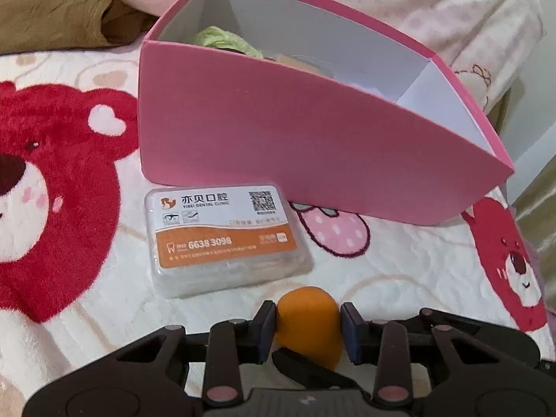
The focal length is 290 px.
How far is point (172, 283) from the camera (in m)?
0.134
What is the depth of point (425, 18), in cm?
26.4
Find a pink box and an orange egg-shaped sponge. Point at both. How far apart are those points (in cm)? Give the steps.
Pink box: pixel (390, 138), depth: about 16.1 cm
Orange egg-shaped sponge: pixel (308, 314), depth: about 14.2 cm
Gap across the image: about 11.0 cm
Depth gap = 16.1 - 14.2 = 1.9 cm
Total distance = sqrt(gap across the image^2 + depth gap^2) = sqrt(11.0^2 + 1.9^2) = 11.2 cm
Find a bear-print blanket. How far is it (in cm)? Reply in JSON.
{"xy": [71, 290], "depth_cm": 12.1}
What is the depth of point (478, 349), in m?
0.075
